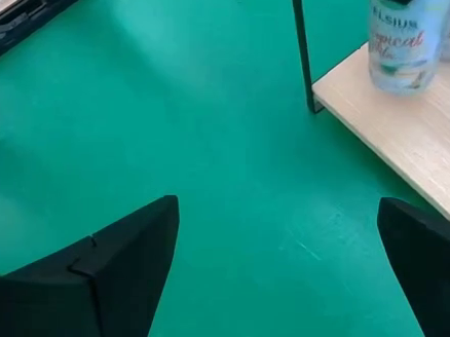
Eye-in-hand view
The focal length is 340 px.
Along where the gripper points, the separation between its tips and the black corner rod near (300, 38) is 21cm.
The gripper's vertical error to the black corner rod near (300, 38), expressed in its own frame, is 5cm up.
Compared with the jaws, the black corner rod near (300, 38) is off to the right.
